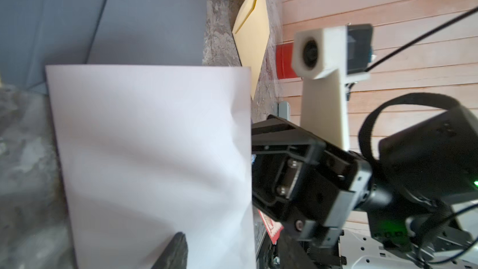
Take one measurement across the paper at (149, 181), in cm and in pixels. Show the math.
Real span ≈ 9.1 cm
Edges: (64, 184), (250, 178)
Span in the image = √((250 - 64)² + (184 - 178)²) = 186 px
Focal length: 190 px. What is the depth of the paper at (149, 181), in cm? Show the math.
Depth = focal length × real span / span in the image = 190 × 9.1 / 186 = 9.3 cm
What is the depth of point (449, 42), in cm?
53.8
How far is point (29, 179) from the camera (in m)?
0.07
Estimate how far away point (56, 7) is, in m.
0.08
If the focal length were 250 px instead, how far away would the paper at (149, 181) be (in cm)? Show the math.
Depth = focal length × real span / span in the image = 250 × 9.1 / 186 = 12.2 cm
